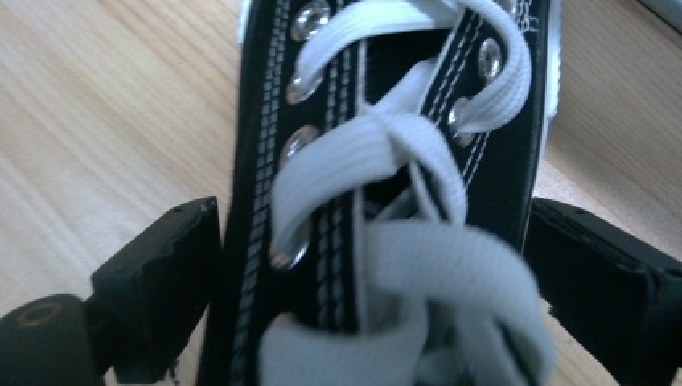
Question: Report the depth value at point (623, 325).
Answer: The estimated depth of point (623, 325) from the camera is 6.3 cm.

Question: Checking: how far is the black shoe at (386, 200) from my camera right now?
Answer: From the lens, the black shoe at (386, 200) is about 6.1 cm away.

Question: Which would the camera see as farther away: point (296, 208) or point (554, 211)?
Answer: Comparing how far point (296, 208) and point (554, 211) are from the camera, the farther is point (554, 211).

